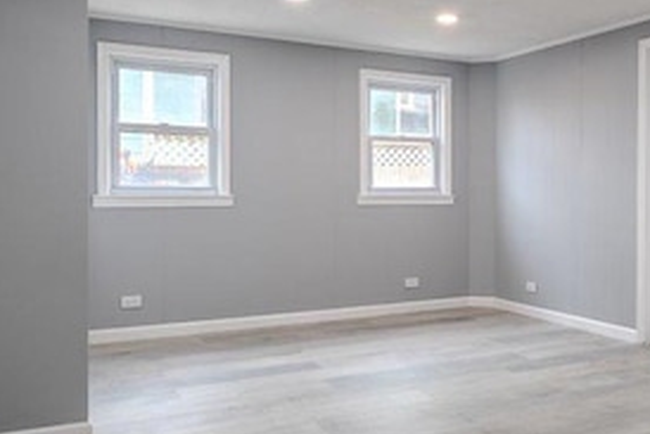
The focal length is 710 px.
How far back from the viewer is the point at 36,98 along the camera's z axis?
128 inches

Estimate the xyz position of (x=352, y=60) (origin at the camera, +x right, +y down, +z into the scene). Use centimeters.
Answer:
(27, -137, 622)

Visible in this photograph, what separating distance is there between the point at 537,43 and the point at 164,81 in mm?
3058

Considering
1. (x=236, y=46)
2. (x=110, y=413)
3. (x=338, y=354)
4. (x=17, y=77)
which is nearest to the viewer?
(x=17, y=77)

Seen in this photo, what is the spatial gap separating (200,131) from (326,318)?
1858 mm

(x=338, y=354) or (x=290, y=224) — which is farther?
(x=290, y=224)

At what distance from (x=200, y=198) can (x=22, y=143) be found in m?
2.54

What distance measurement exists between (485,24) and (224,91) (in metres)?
2.11

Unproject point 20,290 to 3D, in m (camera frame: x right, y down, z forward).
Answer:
(-1.24, 0.30, 3.27)

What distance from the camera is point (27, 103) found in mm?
3236

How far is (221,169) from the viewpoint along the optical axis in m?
5.85

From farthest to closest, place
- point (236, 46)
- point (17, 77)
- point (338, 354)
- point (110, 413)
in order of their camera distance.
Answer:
point (236, 46) > point (338, 354) > point (110, 413) > point (17, 77)

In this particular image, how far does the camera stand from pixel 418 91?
661 cm

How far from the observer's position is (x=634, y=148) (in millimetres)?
4924

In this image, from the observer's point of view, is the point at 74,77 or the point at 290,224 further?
the point at 290,224

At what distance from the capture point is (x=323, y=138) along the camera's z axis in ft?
20.1

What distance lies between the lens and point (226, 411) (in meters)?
3.75

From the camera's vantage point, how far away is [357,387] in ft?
13.3

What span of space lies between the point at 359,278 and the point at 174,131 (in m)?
1.96

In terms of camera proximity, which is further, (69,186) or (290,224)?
(290,224)

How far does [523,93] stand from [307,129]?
1965 mm

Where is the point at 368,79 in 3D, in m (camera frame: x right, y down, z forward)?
(0.42, -1.23, 6.29)

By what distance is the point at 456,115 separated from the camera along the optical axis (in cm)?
664
